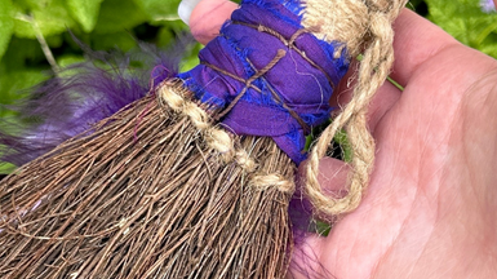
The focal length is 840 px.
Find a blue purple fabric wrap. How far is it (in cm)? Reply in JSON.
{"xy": [266, 71], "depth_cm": 22.2}
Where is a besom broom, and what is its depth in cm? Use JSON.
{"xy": [141, 230], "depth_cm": 22.1}
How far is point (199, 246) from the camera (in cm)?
22.2
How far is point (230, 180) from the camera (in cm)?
22.5
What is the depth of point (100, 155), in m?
0.232
